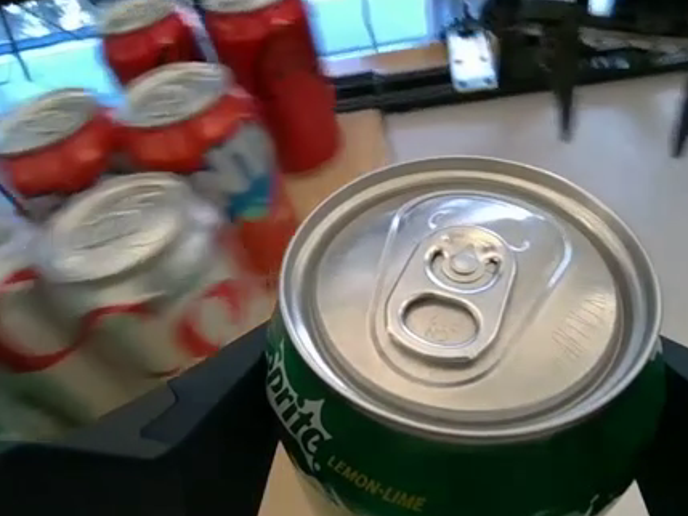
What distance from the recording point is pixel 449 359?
69 mm

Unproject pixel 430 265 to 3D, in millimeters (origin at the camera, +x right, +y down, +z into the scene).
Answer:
(13, 1, 79)

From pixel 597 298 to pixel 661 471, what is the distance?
30 mm

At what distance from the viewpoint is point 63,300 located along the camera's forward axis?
7.22 inches

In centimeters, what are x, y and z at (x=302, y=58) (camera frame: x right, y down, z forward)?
(-2.5, -12.4, 32.3)

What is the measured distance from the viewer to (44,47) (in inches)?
118.14

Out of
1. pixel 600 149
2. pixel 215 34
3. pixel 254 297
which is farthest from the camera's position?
pixel 600 149

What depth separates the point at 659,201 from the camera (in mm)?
472

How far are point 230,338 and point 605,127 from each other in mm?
514

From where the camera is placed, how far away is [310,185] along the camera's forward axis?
0.370 metres

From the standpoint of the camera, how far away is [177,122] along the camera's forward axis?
0.230 m

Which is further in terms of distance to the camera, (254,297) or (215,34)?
(215,34)

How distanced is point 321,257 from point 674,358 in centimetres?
5.9

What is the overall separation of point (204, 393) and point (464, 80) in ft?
2.119

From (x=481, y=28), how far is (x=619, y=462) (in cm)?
75.5

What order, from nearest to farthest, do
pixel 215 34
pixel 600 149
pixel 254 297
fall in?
1. pixel 254 297
2. pixel 215 34
3. pixel 600 149

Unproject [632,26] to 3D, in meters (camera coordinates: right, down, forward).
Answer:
(0.208, -0.167, 0.360)

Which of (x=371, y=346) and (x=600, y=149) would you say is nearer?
(x=371, y=346)

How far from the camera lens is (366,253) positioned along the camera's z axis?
0.084 m

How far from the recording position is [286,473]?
0.237m

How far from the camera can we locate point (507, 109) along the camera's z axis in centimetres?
61.7
